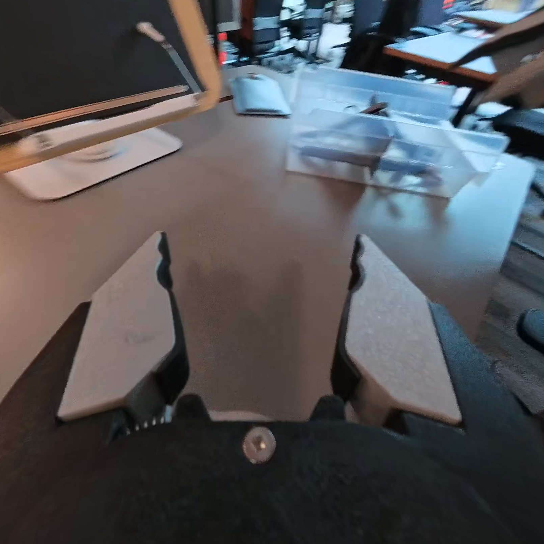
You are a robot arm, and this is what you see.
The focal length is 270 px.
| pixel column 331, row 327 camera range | 0.260 m |
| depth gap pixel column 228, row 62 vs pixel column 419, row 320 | 3.019 m |
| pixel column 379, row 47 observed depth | 1.600 m |
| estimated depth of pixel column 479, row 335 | 1.178 m |
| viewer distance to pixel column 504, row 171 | 0.515 m |
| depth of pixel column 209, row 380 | 0.217 m |
